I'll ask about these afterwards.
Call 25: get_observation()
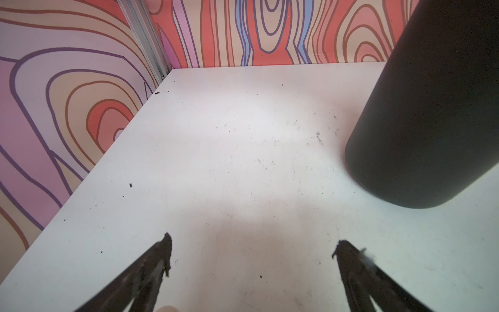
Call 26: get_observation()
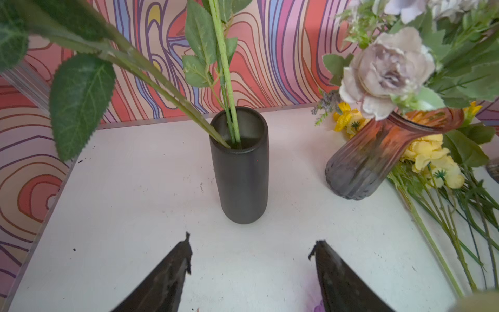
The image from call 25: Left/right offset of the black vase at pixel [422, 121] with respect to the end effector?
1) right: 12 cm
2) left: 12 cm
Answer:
1
